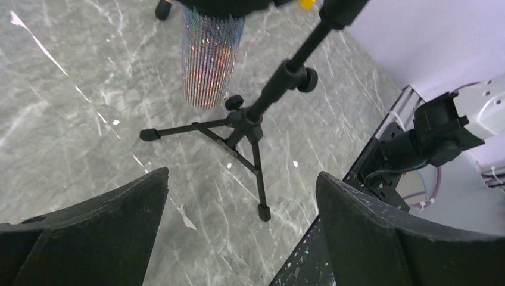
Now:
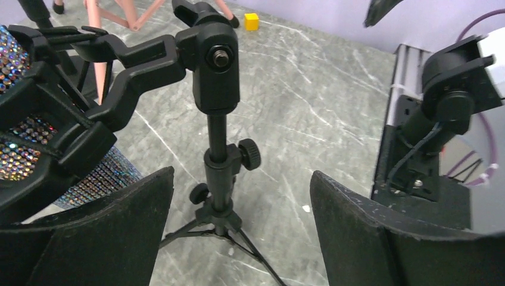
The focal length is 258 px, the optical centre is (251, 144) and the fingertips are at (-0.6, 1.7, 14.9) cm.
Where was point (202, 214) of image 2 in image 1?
[235, 116]
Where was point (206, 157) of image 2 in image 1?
[284, 63]
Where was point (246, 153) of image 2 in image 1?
[308, 78]
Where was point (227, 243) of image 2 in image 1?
[230, 157]
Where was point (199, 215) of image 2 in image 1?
[231, 117]
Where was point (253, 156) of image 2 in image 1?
[313, 82]
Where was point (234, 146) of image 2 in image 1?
[304, 68]
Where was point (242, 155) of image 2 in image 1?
[305, 78]
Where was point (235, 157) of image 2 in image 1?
[303, 75]
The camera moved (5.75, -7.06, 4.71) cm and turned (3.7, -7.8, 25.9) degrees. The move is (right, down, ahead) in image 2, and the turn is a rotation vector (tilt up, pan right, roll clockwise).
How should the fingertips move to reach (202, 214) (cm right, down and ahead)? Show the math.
Same point in image 1: (235, 116)
Lens distortion: small
Without the rotation = (235, 116) rotated by (-3.7, 7.8, -25.9) degrees = (262, 134)
Shift in y = 134 - 214 = -80 px
Pixels from centre = 134 - 144 = -10 px
Depth = (focal length * move down - pixels from centre * move ahead) / shift = (258 * (-7.06) - (-10) * 4.71) / (-80) = (-1821.48 - (-47.1)) / (-80) = -1774.38 / (-80) = 22.2 cm
Right of the camera = (x - centre x) * depth / focal length = (202 - 251) * 22.2 / 258 = -4.2 cm
Down from the camera = (y - centre y) * depth / focal length = (214 - 144) * 22.2 / 258 = 6.0 cm
Offset = (right, down, depth) - fingertips = (-4.2, 6.0, 22.2) - (-0.6, 1.7, 14.9) = (-3.6, 4.3, 7.3) cm
Is that point where the fingertips would close? no
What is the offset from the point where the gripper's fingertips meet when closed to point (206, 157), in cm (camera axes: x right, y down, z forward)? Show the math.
Same point in image 1: (284, 63)
Lens distortion: small
Without the rotation = (284, 63) rotated by (-3.7, 7.8, -25.9) degrees = (283, 65)
Shift in y = 65 - 157 = -92 px
Pixels from centre = 65 - 144 = -79 px
Depth = (focal length * move down - pixels from centre * move ahead) / shift = (258 * (-7.06) - (-79) * 4.71) / (-92) = (-1821.48 - (-372.09)) / (-92) = -1449.39 / (-92) = 15.8 cm
Right of the camera = (x - centre x) * depth / focal length = (206 - 251) * 15.8 / 258 = -2.8 cm
Down from the camera = (y - centre y) * depth / focal length = (157 - 144) * 15.8 / 258 = 0.8 cm
Offset = (right, down, depth) - fingertips = (-2.8, 0.8, 15.8) - (-0.6, 1.7, 14.9) = (-2.2, -0.9, 0.9) cm
Is that point where the fingertips would close? maybe
